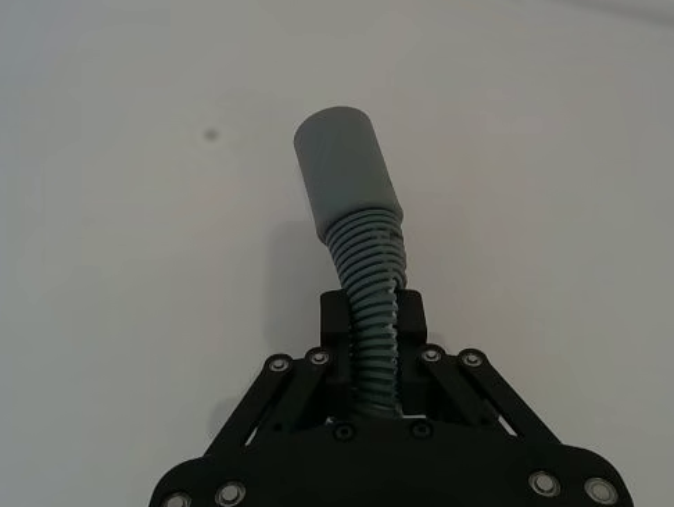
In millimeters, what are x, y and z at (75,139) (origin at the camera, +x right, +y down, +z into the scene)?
(-114, -50, 238)

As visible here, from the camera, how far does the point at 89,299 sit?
200 mm

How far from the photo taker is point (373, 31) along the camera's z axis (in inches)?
11.00

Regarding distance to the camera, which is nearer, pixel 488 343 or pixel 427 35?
pixel 488 343

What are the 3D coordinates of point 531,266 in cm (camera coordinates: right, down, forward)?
(7.5, 0.5, 20.9)

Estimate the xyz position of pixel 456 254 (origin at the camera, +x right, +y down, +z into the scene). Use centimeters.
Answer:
(4.7, 0.1, 21.4)

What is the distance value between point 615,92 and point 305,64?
15.6 cm

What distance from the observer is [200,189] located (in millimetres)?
223

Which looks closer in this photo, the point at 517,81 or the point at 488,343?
the point at 488,343

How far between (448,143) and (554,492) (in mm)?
170

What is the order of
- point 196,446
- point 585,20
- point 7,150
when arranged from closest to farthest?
1. point 196,446
2. point 7,150
3. point 585,20

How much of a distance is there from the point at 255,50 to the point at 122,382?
0.169m

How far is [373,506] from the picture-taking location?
0.332ft

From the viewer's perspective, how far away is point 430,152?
24.1cm

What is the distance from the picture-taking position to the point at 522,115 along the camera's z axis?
25.5cm

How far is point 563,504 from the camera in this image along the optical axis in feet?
0.329

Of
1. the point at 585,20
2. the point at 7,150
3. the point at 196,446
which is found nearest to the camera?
the point at 196,446

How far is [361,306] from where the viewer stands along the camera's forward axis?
0.548ft

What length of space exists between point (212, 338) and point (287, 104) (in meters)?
0.114

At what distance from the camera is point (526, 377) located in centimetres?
17.8

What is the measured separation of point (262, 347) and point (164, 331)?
0.036m

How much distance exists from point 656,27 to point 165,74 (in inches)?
10.73

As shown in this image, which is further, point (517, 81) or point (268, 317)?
point (517, 81)
